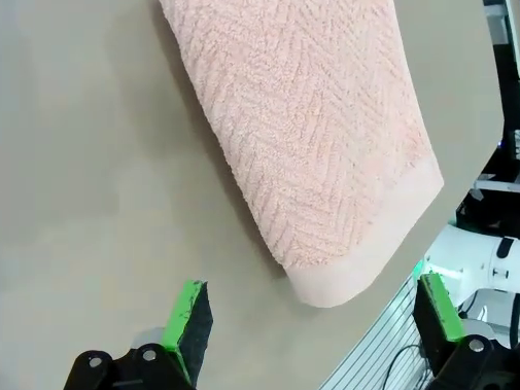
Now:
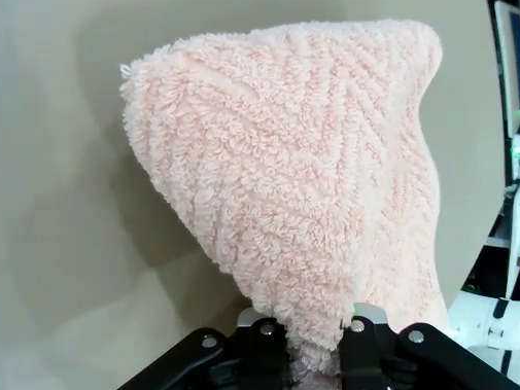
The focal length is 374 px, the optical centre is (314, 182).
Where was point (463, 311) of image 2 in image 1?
[465, 250]
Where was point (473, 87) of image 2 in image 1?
[444, 12]
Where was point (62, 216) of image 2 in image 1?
out of view
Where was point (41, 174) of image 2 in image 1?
out of view
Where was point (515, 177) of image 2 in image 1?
out of view
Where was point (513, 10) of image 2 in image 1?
out of view
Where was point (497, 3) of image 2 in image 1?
out of view
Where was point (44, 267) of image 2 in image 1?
out of view
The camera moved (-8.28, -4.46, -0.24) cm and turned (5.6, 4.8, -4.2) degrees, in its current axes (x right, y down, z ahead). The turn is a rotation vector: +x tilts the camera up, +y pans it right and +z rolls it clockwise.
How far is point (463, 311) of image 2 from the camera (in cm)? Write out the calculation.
In image 1: (465, 250)
Lens distortion: too large to triangulate
Depth by eye ≈ 73.7 cm
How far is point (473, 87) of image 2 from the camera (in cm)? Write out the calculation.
In image 1: (444, 12)
Lens distortion: too large to triangulate
Depth by eye ≈ 54.7 cm
